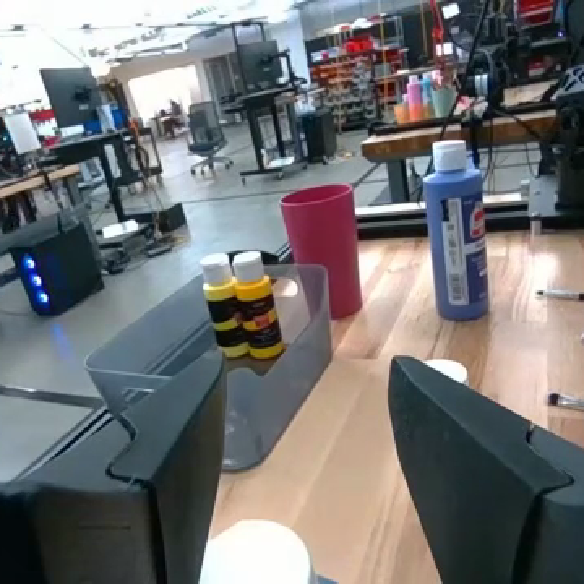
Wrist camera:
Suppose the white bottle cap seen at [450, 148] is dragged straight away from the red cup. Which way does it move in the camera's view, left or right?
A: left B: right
B
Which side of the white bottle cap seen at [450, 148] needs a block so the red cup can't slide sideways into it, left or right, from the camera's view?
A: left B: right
A
